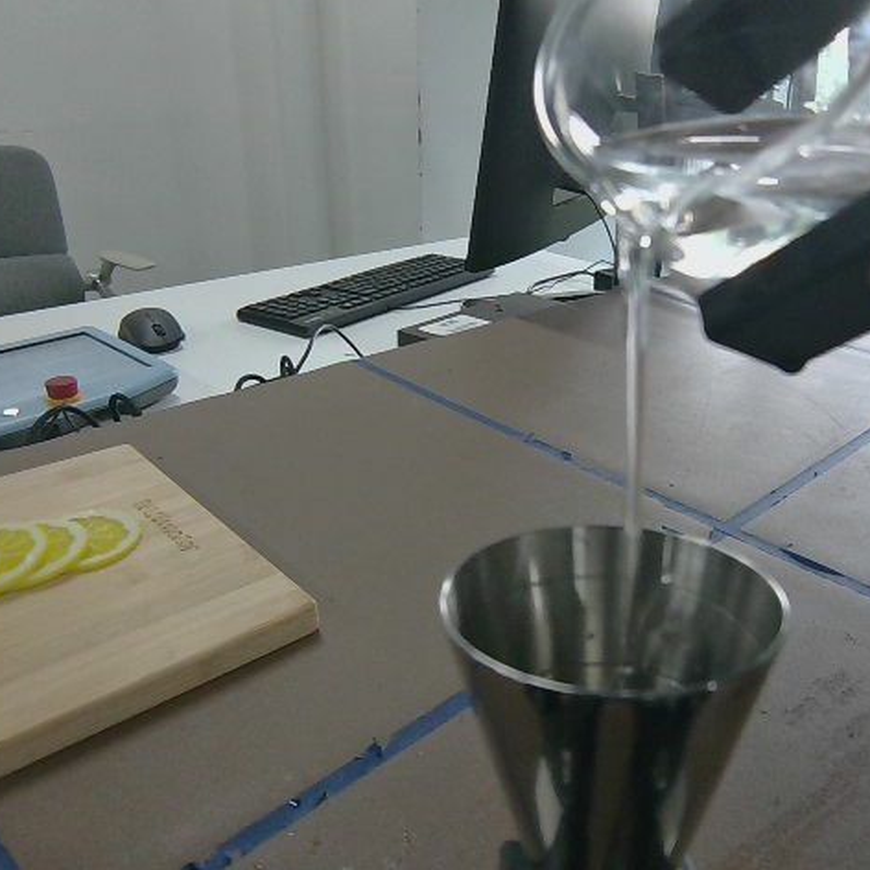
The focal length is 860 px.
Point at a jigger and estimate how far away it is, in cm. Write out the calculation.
Position in the image: (611, 717)
Opposite edges: (472, 697), (754, 697)
Apparent size = 754 − 472 = 282 px
Actual size ≈ 3.7 cm
Depth = focal length × actual size ÷ apparent size = 860 × 3.7 ÷ 282 = 11.3 cm
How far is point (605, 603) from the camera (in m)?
0.15
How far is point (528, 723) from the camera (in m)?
0.11
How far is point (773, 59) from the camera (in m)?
0.12
